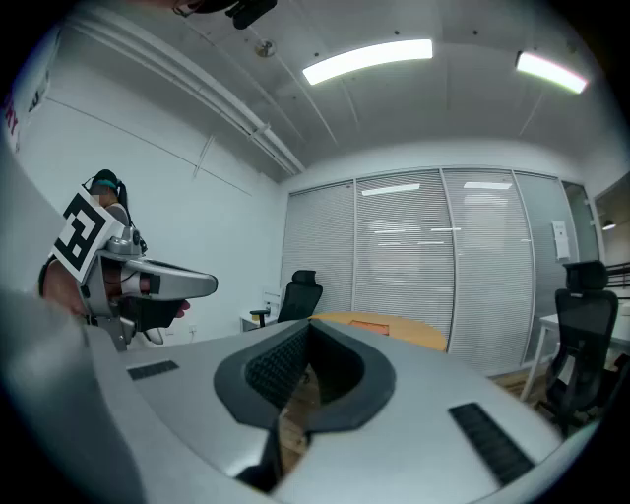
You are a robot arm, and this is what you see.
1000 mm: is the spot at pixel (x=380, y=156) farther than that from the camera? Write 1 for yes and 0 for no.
1
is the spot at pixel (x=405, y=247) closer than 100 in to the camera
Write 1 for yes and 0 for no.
1
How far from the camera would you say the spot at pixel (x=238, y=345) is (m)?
About 0.066 m from the camera.
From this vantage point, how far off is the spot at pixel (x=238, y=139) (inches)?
Looks like 69.1 in.
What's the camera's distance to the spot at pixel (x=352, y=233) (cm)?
Estimated at 180.4 cm.
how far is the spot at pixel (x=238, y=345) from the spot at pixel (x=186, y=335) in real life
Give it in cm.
Straight line: 194.8 cm.
